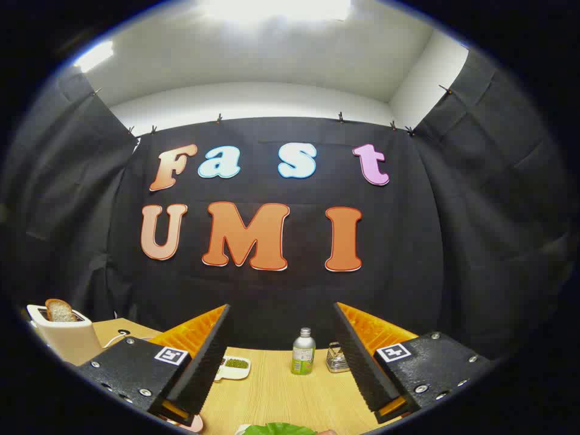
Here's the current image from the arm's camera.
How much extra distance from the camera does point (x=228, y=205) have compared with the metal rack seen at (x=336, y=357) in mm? 473 millimetres
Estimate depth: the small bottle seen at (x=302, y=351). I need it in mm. 379 millimetres
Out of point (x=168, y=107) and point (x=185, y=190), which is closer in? point (x=185, y=190)
